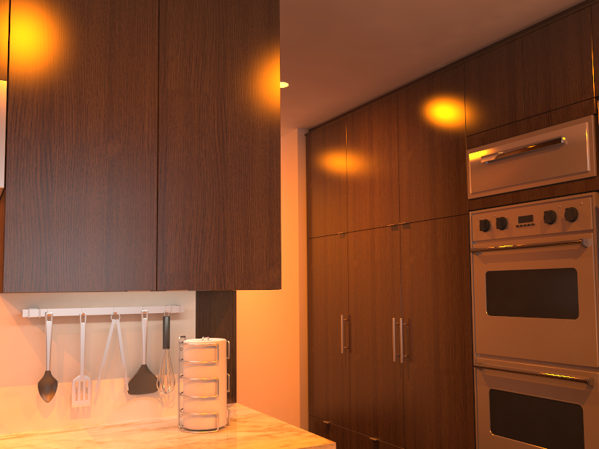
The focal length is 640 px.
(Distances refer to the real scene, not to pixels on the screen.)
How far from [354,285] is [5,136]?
269cm

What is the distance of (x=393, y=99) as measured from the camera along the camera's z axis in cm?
391

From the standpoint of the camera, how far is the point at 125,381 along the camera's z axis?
7.44 feet

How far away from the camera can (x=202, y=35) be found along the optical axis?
7.34 ft

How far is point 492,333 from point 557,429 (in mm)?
535

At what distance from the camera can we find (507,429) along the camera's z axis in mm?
2963

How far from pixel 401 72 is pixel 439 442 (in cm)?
206

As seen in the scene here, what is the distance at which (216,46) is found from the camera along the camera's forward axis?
7.40 feet

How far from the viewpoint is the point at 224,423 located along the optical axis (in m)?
2.13

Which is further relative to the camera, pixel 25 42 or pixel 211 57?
pixel 211 57

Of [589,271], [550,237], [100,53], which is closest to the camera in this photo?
[100,53]

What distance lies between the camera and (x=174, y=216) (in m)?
2.13

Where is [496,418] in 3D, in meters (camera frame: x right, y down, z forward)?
(0.94, 0.93, 3.03)

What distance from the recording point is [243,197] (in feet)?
7.38

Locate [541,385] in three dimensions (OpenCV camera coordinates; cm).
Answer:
(107, 71, 279)

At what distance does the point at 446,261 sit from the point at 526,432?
960mm

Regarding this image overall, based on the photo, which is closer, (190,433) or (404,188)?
(190,433)

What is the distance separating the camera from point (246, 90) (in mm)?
2292

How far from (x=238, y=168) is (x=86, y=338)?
79 cm

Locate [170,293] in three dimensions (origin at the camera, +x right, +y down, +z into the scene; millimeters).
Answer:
(-478, 256, 2411)

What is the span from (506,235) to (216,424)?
166 cm

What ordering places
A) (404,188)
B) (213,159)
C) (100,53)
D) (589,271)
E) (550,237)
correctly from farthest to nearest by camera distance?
(404,188), (550,237), (589,271), (213,159), (100,53)

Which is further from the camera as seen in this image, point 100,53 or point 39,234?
point 100,53
